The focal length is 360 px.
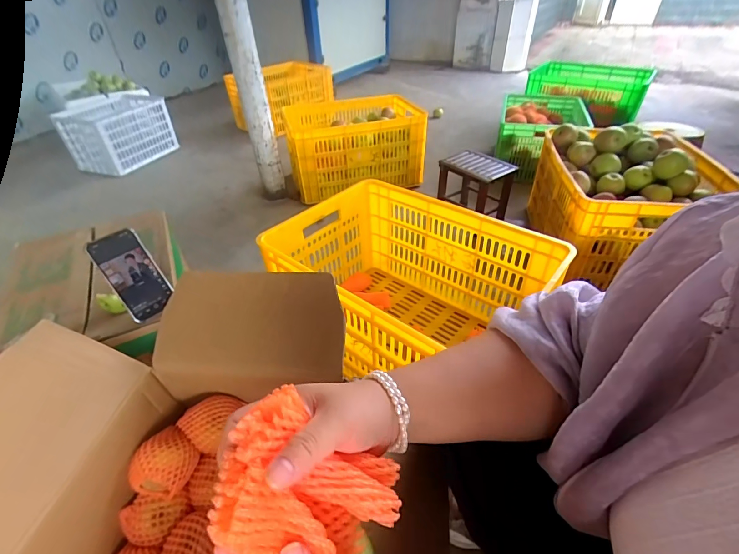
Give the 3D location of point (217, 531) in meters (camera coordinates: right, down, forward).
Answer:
(-0.079, 0.133, 0.190)

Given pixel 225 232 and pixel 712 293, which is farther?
pixel 225 232

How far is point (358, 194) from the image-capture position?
105.9 centimetres

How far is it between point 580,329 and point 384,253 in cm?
88.9

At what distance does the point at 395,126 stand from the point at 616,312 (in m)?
1.455

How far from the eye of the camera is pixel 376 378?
0.295m

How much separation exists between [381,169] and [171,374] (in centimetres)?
132.1

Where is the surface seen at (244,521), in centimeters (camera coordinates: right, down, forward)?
(-6.6, 13.0, 19.3)

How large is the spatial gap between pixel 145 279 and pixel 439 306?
766 millimetres

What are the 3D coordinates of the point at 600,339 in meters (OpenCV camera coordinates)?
(0.174, 0.047, 0.273)

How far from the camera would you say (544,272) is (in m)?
0.859

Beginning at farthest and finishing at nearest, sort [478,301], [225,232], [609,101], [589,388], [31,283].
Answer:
1. [609,101]
2. [225,232]
3. [478,301]
4. [31,283]
5. [589,388]

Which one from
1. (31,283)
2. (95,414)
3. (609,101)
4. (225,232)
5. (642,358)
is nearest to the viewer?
(642,358)

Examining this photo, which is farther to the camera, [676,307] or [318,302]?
[318,302]

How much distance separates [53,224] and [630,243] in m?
2.124

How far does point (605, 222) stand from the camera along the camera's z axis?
981 mm

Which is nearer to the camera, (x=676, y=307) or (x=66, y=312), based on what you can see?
(x=676, y=307)

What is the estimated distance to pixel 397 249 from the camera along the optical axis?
3.749ft

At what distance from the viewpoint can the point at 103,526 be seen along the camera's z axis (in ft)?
1.530

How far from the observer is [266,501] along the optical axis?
206 millimetres

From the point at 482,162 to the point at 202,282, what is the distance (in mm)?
1176

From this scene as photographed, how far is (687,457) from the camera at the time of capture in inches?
7.66

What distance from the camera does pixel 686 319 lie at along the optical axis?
209mm
